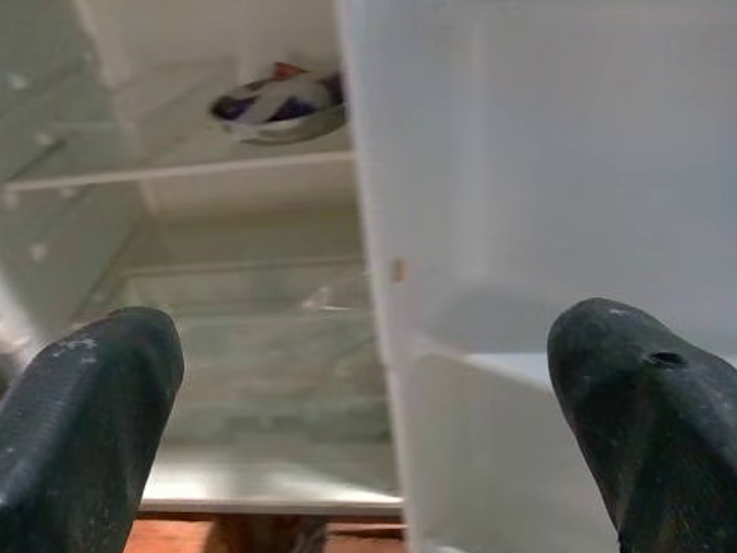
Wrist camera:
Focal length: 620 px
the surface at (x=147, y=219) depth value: 899 millimetres
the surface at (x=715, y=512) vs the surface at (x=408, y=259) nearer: the surface at (x=715, y=512)
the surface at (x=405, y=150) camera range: 340 millimetres
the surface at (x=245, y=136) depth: 594 millimetres
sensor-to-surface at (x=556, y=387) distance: 103 millimetres
